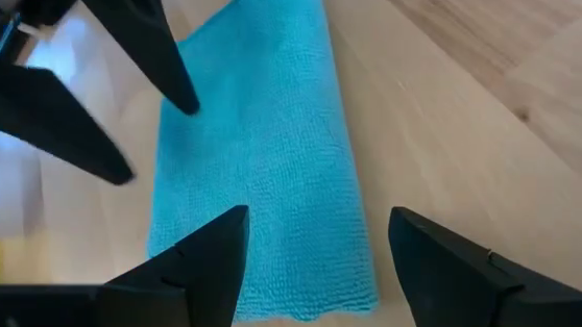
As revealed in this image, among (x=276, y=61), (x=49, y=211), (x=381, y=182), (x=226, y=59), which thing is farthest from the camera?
(x=49, y=211)

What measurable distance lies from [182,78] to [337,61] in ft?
0.237

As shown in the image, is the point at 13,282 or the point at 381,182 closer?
the point at 381,182

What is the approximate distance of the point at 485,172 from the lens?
0.375 ft

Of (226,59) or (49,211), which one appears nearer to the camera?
(226,59)

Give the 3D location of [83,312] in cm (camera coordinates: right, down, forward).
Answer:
(-2.2, 1.6, 3.5)

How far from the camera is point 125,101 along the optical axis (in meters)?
0.271

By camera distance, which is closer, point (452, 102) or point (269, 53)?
point (452, 102)

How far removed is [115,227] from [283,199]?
15.7 centimetres

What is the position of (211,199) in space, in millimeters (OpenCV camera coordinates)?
(-41, 19, 174)

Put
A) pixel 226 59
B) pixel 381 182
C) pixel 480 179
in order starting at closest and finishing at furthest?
pixel 480 179 → pixel 381 182 → pixel 226 59

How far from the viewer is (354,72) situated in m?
0.152

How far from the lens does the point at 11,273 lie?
0.338 meters

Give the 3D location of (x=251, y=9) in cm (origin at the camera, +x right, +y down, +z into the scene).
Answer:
(-2.0, -8.0, 17.5)

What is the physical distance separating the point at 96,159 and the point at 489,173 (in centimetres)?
14.4

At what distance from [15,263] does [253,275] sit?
33.4cm

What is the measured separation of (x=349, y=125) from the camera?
0.486ft

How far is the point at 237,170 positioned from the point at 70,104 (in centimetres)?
7.8

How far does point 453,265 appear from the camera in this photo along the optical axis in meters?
0.072

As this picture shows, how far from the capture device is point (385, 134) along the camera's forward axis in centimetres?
13.8

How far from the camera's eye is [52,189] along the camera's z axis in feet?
1.054

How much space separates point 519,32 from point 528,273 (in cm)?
9.2

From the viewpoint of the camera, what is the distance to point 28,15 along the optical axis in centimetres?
13.6
